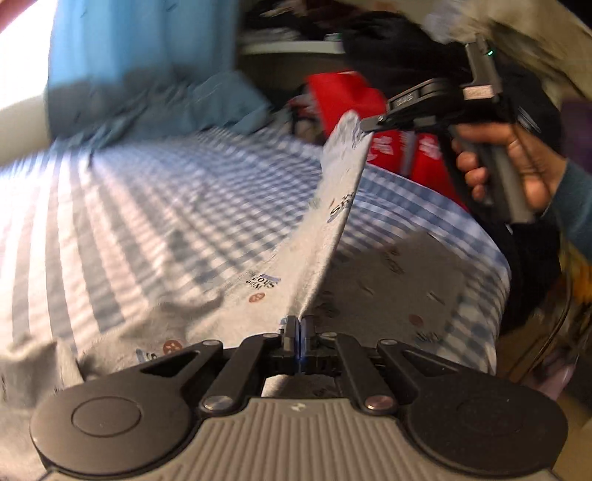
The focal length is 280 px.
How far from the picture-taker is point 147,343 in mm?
202

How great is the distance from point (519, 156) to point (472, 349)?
206 mm

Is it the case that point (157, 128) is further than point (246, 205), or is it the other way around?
point (157, 128)

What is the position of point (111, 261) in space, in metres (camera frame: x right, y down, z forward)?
(-0.252, 0.006, 0.306)

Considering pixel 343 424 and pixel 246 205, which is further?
pixel 246 205

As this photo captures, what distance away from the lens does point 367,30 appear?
423 mm

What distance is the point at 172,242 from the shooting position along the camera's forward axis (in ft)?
1.138

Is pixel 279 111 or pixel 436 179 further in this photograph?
pixel 279 111

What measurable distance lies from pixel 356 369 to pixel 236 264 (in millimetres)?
269

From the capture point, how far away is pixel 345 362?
80 millimetres

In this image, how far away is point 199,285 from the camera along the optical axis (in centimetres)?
29.1

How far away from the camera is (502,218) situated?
218mm

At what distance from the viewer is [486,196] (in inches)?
8.99

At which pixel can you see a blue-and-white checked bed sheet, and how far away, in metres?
[167,207], 0.426 metres

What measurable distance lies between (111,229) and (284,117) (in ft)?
2.639

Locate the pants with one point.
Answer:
(326,237)

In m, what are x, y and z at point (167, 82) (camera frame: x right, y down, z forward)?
(-0.638, -0.838, 1.011)

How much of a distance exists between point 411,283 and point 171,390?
0.319m

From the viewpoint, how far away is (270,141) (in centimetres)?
79.8
